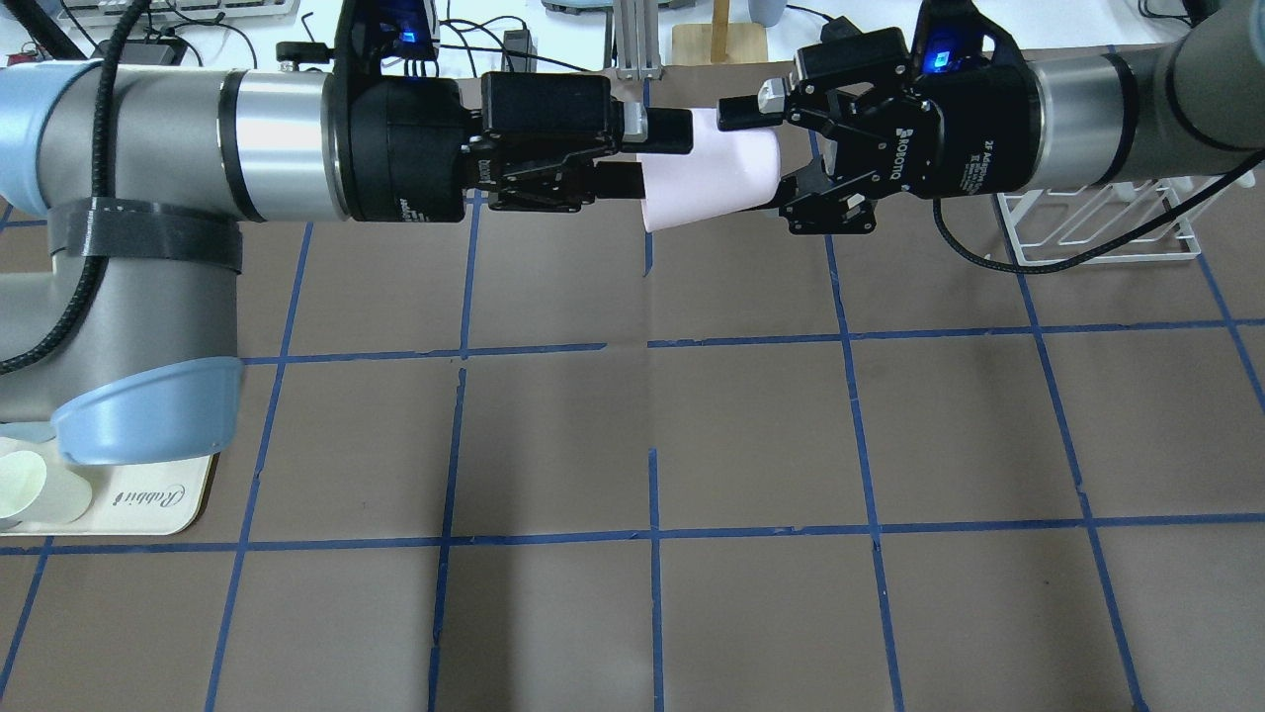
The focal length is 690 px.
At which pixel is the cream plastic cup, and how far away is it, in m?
(23, 474), 0.804 m
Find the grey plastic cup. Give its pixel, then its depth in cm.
(67, 495), 79.7 cm
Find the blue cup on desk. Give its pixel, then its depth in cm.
(764, 13), 118.1 cm
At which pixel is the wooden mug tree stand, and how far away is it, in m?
(717, 41), 1.141 m
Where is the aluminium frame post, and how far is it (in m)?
(636, 22), 0.974 m
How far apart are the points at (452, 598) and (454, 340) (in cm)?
32.1
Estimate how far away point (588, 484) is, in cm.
81.0
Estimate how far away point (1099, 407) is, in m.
0.819
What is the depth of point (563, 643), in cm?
74.2
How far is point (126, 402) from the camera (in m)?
0.309
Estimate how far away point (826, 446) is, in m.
0.819
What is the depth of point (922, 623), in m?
0.733
